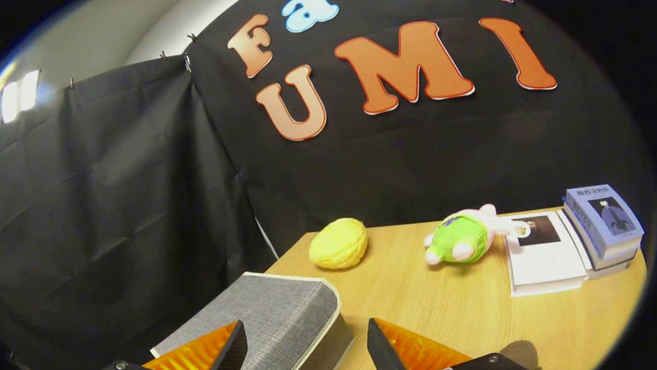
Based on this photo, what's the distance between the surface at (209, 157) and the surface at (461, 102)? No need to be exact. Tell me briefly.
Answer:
It's about 1.04 meters.
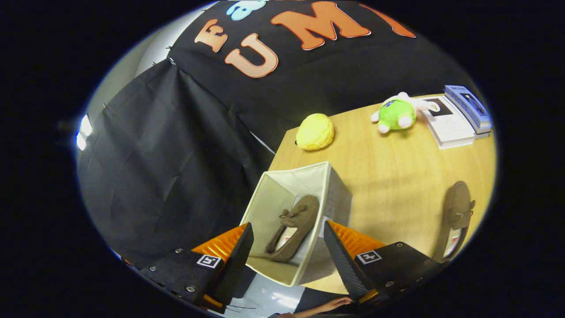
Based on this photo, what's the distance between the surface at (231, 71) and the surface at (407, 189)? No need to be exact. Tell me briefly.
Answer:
It's about 1.03 meters.
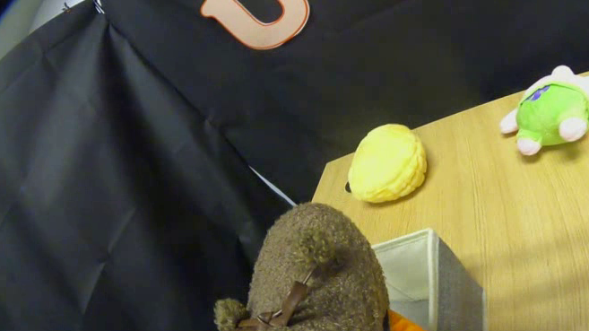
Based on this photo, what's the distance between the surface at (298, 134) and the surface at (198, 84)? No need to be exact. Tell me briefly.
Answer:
It's about 0.40 meters.
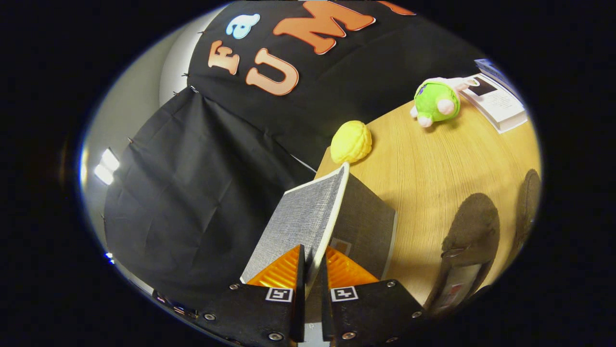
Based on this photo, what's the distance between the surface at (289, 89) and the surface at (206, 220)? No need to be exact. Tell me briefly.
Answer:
It's about 1.00 meters.
